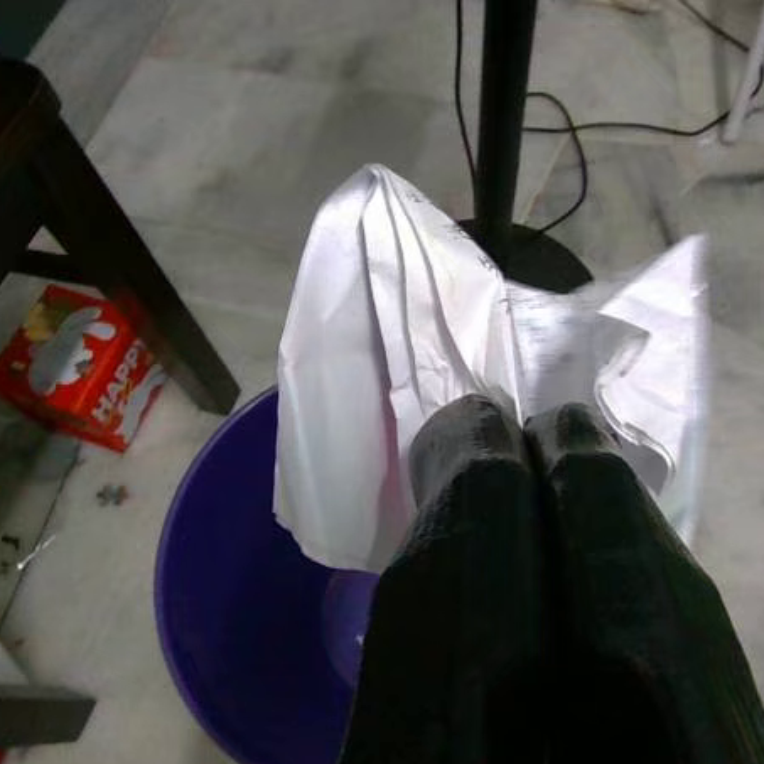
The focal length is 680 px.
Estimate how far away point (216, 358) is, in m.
0.718
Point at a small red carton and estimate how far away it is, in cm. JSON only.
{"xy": [76, 370], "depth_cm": 68.0}
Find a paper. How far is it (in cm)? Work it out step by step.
Position in the image: (405, 321)
Opposite edges: (278, 366), (701, 376)
Size in the image = sqrt((701 - 278)**2 + (376 - 366)**2) = 423 px
Real size ~ 7.9 cm
Distance = focal length * real size / size in the image = 680 * 7.9 / 423 = 12.7 cm
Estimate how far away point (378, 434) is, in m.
0.121
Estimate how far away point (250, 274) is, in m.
0.857
